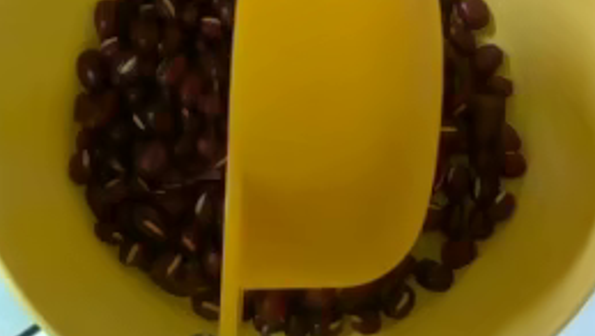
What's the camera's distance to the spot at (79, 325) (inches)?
5.0 inches

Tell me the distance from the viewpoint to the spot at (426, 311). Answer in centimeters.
15.3 centimeters

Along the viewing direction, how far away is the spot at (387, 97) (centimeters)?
10.6 centimeters

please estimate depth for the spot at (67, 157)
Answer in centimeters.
15.1 centimeters

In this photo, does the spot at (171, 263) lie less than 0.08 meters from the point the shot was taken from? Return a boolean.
false

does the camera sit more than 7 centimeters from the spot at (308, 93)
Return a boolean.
true

